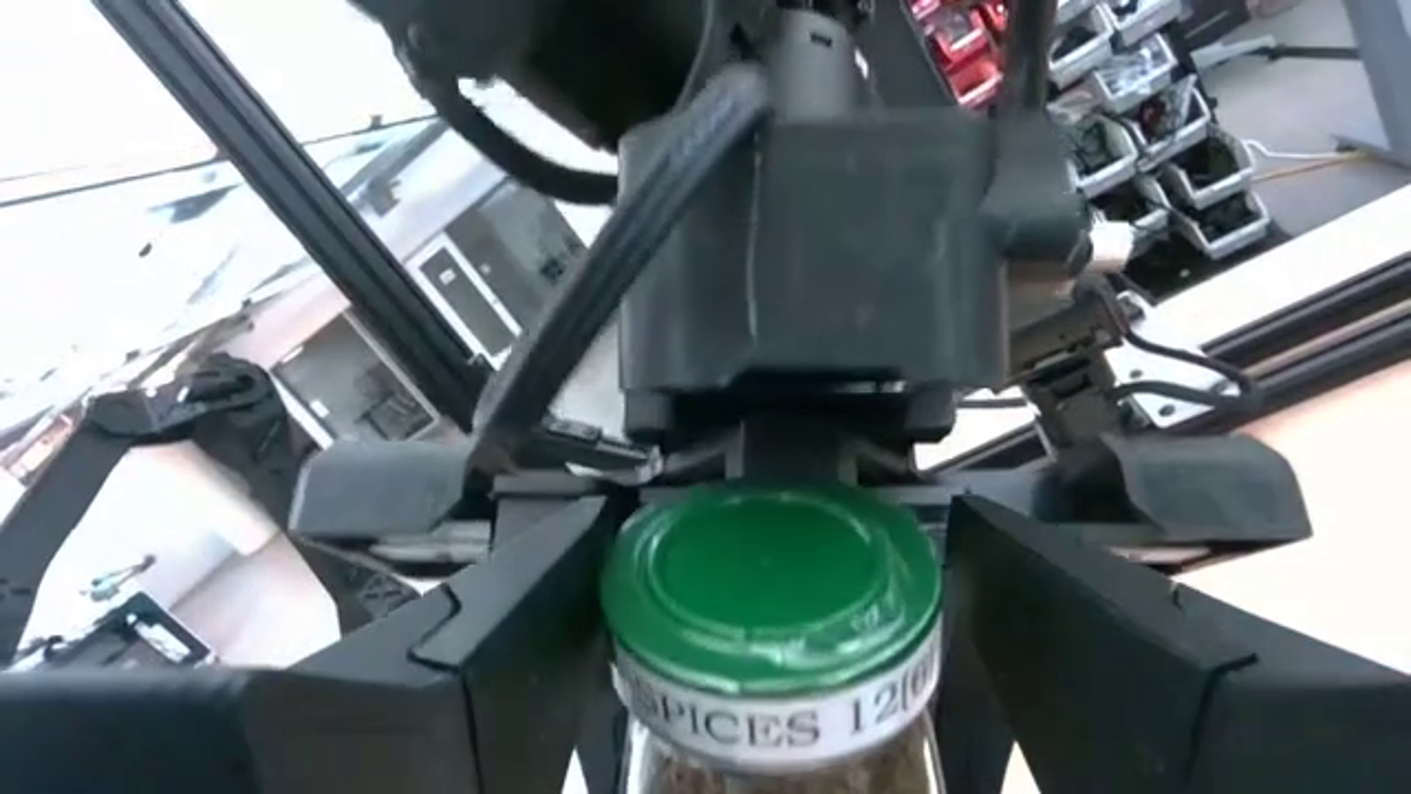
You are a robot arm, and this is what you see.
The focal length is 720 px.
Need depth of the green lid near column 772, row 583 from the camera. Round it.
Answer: Approximately 9 centimetres.
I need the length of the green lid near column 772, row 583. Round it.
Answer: around 4 centimetres
